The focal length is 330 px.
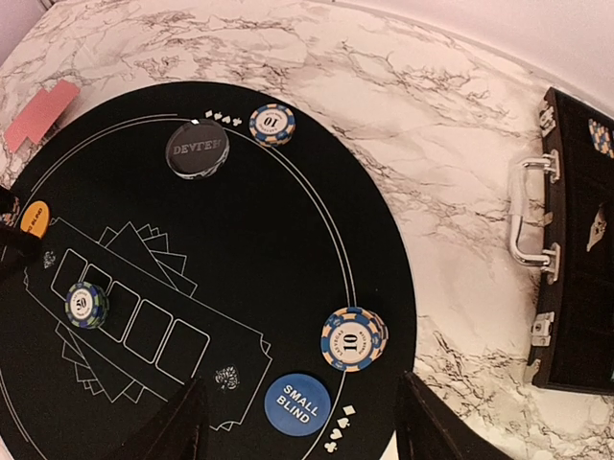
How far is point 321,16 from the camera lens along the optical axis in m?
0.346

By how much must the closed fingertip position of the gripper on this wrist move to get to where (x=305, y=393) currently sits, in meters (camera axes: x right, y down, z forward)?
(0.003, 0.068, 0.126)

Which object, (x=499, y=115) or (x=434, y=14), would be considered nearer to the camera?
(x=499, y=115)

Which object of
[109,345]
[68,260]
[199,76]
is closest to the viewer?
[109,345]

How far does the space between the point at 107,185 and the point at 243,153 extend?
0.142 meters

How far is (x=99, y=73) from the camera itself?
0.349m

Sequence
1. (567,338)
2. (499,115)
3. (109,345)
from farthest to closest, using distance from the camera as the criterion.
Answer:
(499,115) → (109,345) → (567,338)

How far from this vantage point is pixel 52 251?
0.894ft

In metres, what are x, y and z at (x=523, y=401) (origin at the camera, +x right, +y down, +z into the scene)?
(0.186, 0.144, 0.205)

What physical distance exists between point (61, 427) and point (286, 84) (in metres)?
0.407

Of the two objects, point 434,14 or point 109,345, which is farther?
point 434,14

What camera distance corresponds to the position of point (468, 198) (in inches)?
10.36

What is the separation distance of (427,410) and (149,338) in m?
0.235

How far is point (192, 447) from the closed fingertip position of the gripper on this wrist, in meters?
0.038

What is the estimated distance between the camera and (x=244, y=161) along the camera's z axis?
284 millimetres

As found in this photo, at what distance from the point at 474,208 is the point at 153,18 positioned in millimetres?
473

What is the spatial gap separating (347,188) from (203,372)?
187 millimetres

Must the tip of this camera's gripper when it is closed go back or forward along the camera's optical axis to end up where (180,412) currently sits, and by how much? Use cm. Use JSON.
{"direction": "back", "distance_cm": 2.2}

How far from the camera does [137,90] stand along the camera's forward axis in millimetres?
327

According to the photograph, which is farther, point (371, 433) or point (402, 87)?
point (402, 87)

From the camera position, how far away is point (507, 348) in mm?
222

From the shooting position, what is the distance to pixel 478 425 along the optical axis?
0.205 m

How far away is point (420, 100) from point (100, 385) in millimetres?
401

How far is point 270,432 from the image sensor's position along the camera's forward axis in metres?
0.214

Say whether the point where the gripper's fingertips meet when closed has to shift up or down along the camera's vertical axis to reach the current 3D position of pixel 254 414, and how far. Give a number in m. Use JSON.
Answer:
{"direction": "down", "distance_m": 0.088}

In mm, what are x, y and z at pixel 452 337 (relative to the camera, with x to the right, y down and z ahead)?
(119, 86, 229)

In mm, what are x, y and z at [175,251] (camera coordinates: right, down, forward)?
(-104, 20, 263)
